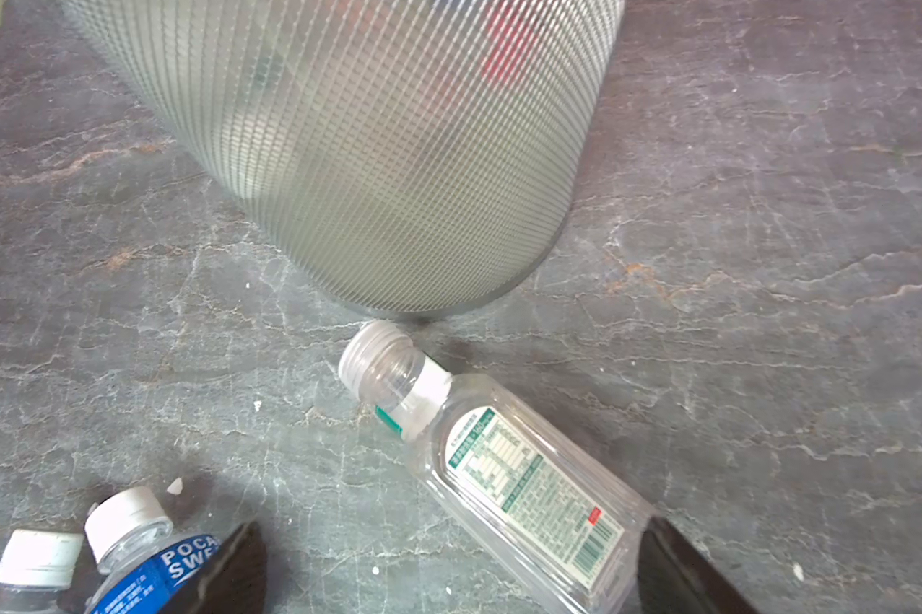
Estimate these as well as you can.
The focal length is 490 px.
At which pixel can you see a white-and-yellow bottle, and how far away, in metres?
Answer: no white-and-yellow bottle in view
Should you shift left or right to be lined up with the bin located at (398, 114)?
Answer: left
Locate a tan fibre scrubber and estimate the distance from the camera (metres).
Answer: not in this picture
Where in the image do you see a small green-labelled bottle, and how far from the camera (in metres)?
Answer: (517, 489), 0.204 metres
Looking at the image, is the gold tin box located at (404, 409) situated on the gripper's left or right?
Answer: not in the image
